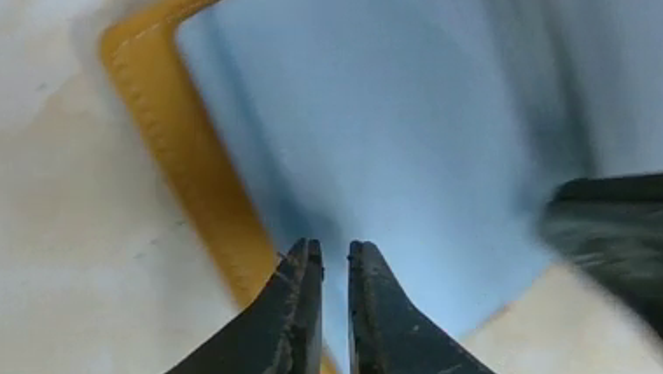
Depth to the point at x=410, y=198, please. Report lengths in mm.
166 millimetres

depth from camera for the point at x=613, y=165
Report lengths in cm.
19.0 centimetres

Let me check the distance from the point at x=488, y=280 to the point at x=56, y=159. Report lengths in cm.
10.2 centimetres

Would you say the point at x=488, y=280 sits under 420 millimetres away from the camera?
yes

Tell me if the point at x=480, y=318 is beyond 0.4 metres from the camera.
no

